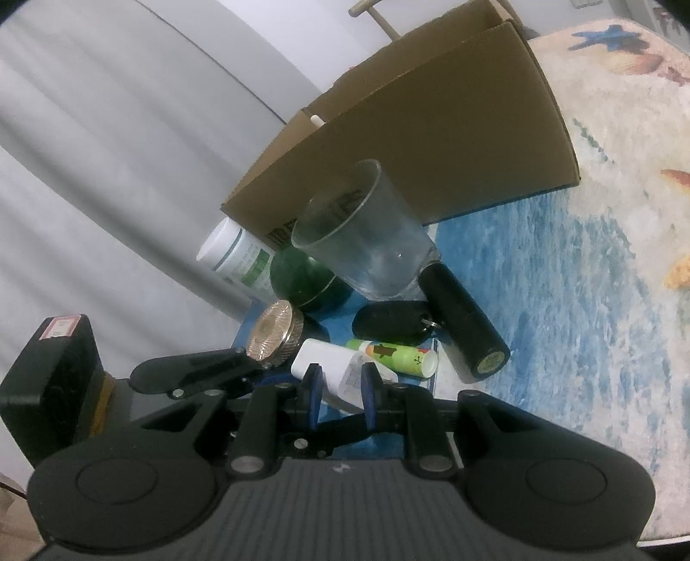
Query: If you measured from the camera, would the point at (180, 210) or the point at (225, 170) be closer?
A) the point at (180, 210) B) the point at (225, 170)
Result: A
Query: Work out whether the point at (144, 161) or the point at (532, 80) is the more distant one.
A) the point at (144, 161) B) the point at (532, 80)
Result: A
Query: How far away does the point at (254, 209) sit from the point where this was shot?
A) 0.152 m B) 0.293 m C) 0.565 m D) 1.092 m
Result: B
